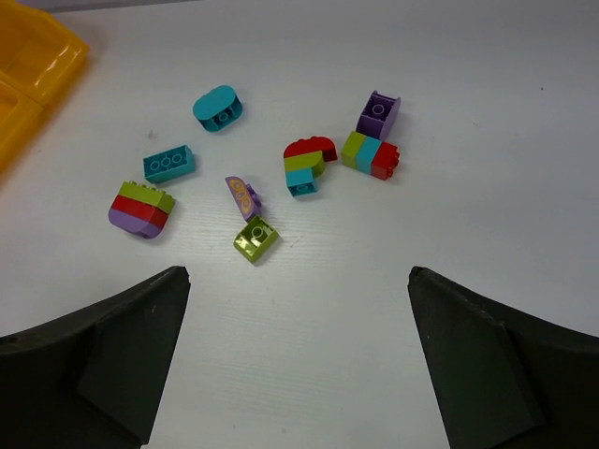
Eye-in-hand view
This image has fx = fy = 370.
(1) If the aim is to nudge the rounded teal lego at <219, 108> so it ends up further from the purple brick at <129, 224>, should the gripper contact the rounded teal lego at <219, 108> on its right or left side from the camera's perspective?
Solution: left
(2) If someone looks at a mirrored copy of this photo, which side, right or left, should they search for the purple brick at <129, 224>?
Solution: right
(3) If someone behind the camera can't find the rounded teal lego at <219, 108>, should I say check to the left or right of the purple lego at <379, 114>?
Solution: left
